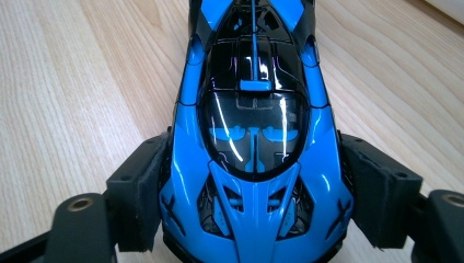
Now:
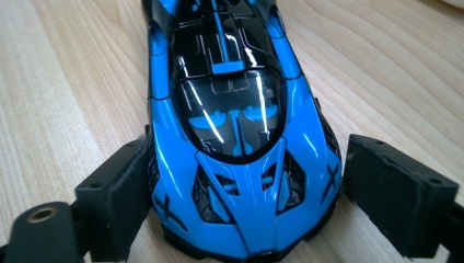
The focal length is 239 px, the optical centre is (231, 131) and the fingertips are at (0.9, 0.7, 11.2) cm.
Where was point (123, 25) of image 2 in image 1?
[163, 29]
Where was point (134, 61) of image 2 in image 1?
[174, 64]
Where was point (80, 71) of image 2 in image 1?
[125, 71]
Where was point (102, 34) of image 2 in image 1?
[145, 37]
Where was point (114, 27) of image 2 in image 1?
[155, 31]
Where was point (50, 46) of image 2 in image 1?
[98, 46]
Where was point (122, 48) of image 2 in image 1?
[163, 51]
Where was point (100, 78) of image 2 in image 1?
[144, 78]
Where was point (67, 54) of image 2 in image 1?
[113, 54]
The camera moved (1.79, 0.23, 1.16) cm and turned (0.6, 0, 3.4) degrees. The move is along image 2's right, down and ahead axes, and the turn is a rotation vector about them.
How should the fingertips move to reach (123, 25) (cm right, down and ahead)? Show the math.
Match in image 1: (163, 29)
Lens distortion: small
Without the rotation = (163, 29) rotated by (-0.6, 0, -3.4) degrees = (157, 36)
Disparity in x = 157 - 123 = 34 px
Pixels from centre = 157 - 231 = -74 px
Depth = (focal length * move right - pixels from centre * move ahead) / disparity = (239 * 1.79 - (-74) * 1.16) / 34 = (427.81 - (-85.84)) / 34 = 513.65 / 34 = 15.1 cm
Right of the camera = (x - centre x) * depth / focal length = (123 - 231) * 15.1 / 239 = -6.8 cm
Down from the camera = (y - centre y) * depth / focal length = (25 - 131) * 15.1 / 239 = -6.7 cm
From the fingertips = (right, down, depth) - fingertips = (-6.8, -6.7, 15.1) - (0.9, 0.7, 11.2) = (-7.7, -7.4, 3.9) cm
Between the fingers? no
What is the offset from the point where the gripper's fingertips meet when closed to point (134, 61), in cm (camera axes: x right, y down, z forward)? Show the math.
Match in image 1: (174, 64)
Lens distortion: small
Without the rotation = (174, 64) rotated by (-0.6, 0, -3.4) degrees = (170, 70)
Disparity in x = 170 - 134 = 36 px
Pixels from centre = 170 - 231 = -61 px
Depth = (focal length * move right - pixels from centre * move ahead) / disparity = (239 * 1.79 - (-61) * 1.16) / 36 = (427.81 - (-70.76)) / 36 = 498.57 / 36 = 13.8 cm
Right of the camera = (x - centre x) * depth / focal length = (134 - 231) * 13.8 / 239 = -5.6 cm
Down from the camera = (y - centre y) * depth / focal length = (61 - 131) * 13.8 / 239 = -4.0 cm
From the fingertips = (right, down, depth) - fingertips = (-5.6, -4.0, 13.8) - (0.9, 0.7, 11.2) = (-6.5, -4.7, 2.6) cm
Between the fingers? no
